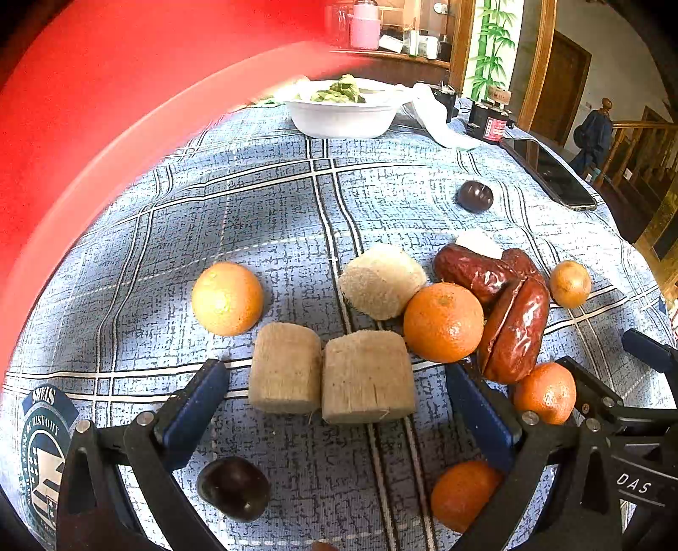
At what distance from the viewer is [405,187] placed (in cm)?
19.1

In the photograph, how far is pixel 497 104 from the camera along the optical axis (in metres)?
0.25

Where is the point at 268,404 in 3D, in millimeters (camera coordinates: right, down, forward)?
(-25, 43, 85)

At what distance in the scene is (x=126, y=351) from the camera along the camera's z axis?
0.359 feet

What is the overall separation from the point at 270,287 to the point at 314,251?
0.114ft

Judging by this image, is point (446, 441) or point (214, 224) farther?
point (214, 224)

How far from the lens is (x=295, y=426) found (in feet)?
0.32

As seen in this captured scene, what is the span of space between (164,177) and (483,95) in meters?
0.93

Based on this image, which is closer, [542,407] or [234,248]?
[542,407]

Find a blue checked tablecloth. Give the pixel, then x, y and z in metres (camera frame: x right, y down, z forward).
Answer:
(263, 204), at (-0.055, -0.059, 0.178)

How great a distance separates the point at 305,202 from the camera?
0.18m

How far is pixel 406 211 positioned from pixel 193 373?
0.550 feet

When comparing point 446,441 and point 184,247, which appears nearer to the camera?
point 446,441

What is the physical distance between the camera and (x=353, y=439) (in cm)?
9.4

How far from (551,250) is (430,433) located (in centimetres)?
16.9

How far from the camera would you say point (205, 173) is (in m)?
0.21

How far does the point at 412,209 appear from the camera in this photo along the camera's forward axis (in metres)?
0.18

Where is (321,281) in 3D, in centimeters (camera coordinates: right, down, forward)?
(-0.9, -0.2, 14.0)

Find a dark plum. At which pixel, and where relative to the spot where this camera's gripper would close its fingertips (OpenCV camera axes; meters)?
[233,488], offset (-0.037, 0.036, -0.065)
